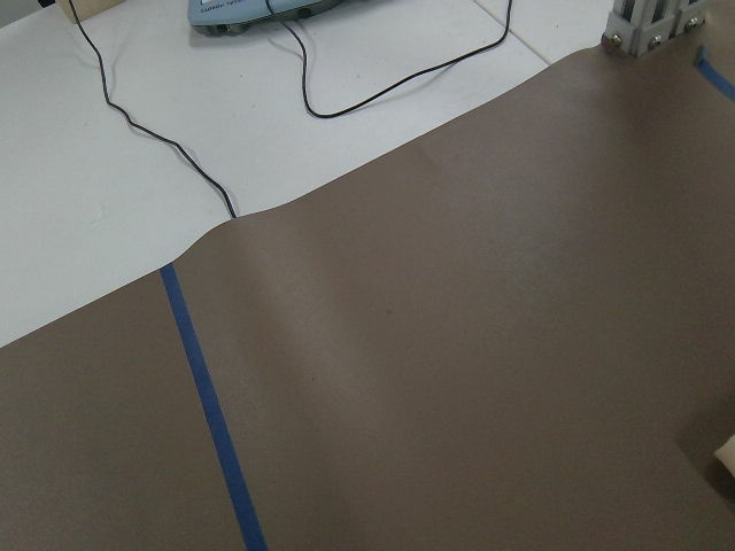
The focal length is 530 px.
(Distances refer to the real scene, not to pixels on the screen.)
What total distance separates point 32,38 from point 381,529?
86.7cm

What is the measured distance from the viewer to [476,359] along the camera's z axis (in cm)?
30.1

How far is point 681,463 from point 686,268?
0.111 meters

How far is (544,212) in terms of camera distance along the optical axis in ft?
1.118

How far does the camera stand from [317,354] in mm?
321

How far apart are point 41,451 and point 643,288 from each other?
0.369 meters

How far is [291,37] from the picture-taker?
2.176 feet

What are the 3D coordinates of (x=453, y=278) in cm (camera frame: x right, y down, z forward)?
(5.3, 0.0, 33.0)

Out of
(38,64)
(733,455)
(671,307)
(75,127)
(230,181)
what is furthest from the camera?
(38,64)

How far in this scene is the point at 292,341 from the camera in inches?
12.96

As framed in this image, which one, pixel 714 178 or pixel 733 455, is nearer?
pixel 733 455

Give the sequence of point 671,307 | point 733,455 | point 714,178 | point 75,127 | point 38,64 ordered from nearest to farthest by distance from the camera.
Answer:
1. point 733,455
2. point 671,307
3. point 714,178
4. point 75,127
5. point 38,64

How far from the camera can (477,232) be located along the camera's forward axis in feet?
1.128

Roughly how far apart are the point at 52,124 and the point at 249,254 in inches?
18.42

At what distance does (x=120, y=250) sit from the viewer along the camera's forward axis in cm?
53.8

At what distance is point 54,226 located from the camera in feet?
1.880

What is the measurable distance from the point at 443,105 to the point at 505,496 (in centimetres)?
41.1

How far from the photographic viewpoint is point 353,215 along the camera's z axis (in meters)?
0.370

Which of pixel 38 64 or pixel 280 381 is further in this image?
pixel 38 64

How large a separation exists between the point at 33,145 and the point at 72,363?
0.430m

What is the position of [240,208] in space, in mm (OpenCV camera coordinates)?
(-128, -71, 537)

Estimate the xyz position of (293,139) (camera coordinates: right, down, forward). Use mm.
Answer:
(-80, -149, 572)

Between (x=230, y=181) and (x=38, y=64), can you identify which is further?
(x=38, y=64)
